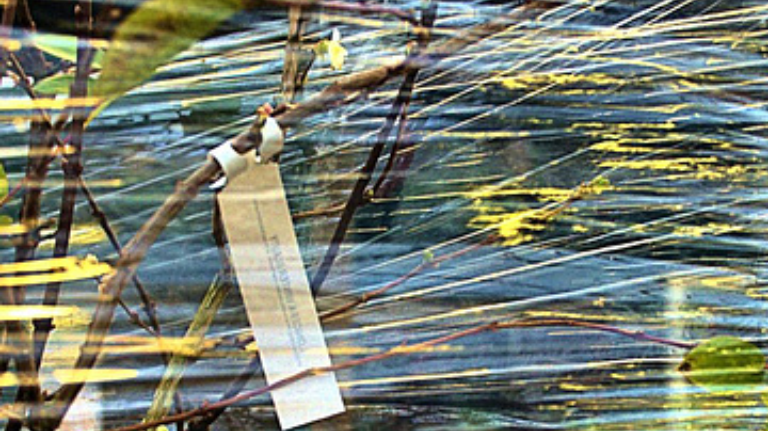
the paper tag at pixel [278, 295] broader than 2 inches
No
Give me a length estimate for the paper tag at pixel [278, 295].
4.0 inches
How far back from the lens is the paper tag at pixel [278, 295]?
28.7 inches
